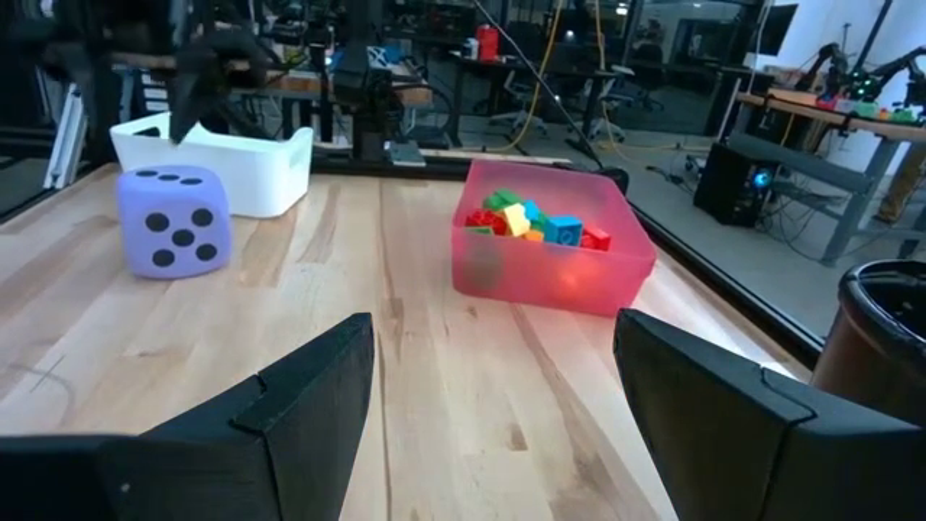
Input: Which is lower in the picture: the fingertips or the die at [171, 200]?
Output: the fingertips
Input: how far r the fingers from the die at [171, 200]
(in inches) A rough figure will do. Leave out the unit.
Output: 15
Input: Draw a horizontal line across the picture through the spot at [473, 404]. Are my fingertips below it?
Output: no
